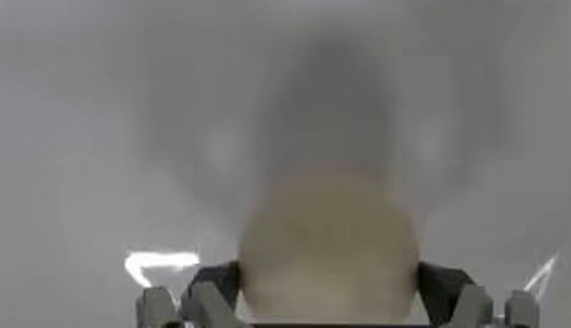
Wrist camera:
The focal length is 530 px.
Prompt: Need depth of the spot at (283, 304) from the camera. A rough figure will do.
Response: ~9 in

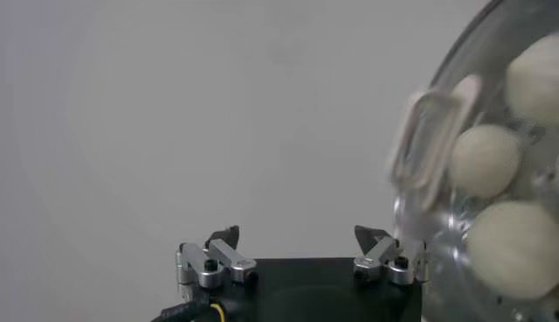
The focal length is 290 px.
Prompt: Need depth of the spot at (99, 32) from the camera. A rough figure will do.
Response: ~23 in

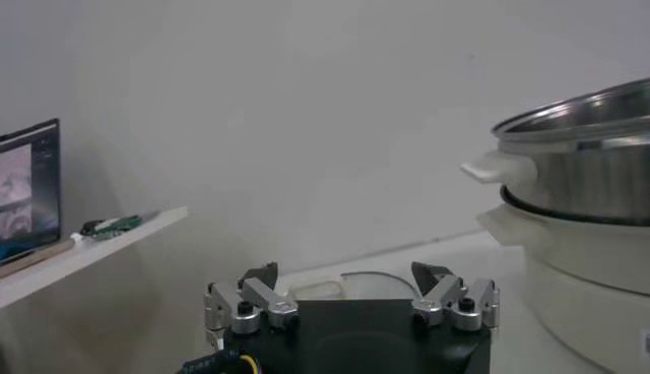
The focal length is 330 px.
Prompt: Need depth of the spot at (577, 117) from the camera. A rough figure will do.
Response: ~16 in

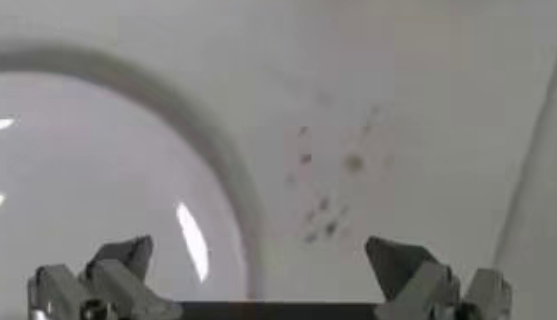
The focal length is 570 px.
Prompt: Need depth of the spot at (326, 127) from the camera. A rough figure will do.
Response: ~18 in

